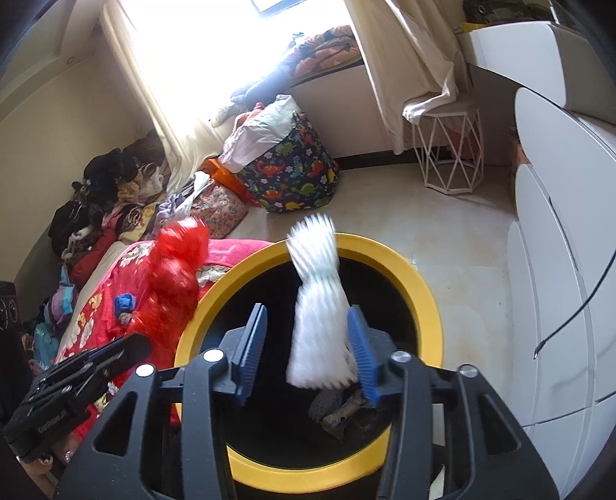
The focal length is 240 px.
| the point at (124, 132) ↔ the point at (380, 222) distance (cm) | 277 |
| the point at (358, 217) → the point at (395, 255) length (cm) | 94 |
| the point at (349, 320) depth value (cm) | 11 |
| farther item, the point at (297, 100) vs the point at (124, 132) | point at (124, 132) |
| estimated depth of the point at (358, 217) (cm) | 113 |
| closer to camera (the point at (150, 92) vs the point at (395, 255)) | point at (395, 255) |
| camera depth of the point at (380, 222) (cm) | 103 |
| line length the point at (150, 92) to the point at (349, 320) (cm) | 203 |
